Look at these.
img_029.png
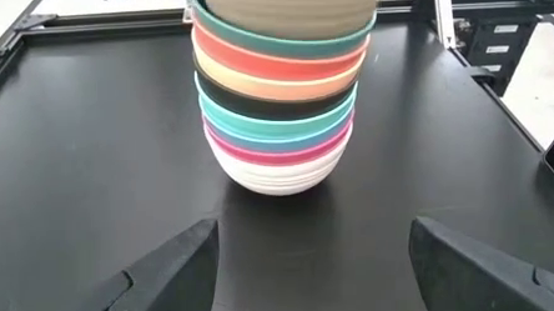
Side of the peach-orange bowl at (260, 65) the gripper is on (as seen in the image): right
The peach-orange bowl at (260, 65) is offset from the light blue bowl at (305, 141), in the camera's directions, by 1.4 inches to the left, 2.0 inches up and 2.2 inches back.
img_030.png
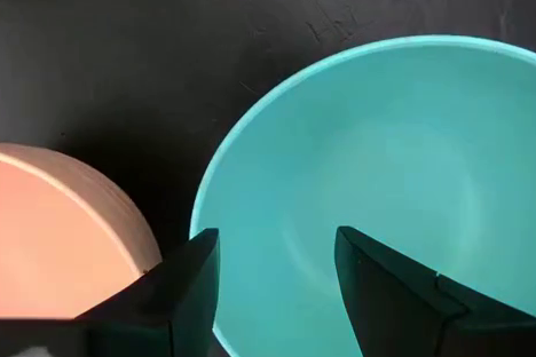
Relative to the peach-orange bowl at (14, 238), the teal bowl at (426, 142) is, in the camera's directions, 8.6 inches to the right, 2.0 inches up and 2.0 inches back.
